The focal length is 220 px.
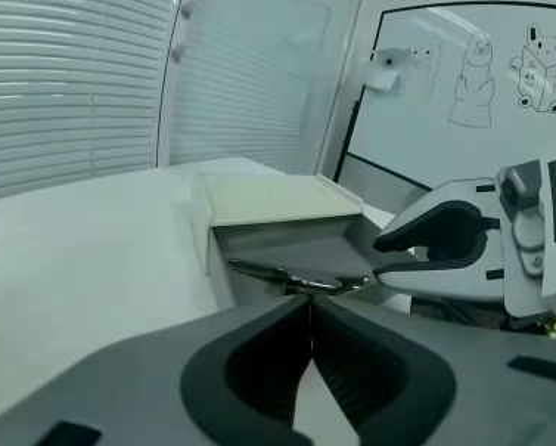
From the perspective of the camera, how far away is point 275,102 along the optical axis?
0.82 m

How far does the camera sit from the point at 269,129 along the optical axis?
871mm

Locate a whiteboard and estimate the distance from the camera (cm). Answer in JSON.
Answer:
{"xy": [487, 76], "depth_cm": 52.7}

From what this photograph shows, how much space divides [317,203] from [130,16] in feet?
1.78

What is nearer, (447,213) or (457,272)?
(457,272)

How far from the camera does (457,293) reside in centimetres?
11.8

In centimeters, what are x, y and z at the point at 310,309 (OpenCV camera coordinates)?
(1.5, 4.3, 10.9)

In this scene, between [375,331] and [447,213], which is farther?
[447,213]

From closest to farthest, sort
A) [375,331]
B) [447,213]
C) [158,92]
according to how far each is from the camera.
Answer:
[375,331], [447,213], [158,92]

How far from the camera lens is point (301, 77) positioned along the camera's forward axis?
87.4 centimetres

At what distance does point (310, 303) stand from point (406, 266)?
0.302 feet

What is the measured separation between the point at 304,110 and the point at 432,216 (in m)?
1.04

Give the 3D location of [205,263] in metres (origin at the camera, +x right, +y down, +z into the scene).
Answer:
(-0.086, 0.049, 0.269)

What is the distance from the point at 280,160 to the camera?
1.06 metres

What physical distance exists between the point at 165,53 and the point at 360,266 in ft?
2.00

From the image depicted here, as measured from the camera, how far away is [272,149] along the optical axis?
0.96m

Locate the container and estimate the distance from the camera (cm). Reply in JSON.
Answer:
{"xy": [282, 247], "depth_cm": 32.4}

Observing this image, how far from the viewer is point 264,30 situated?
0.59 metres

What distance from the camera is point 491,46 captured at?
467 millimetres
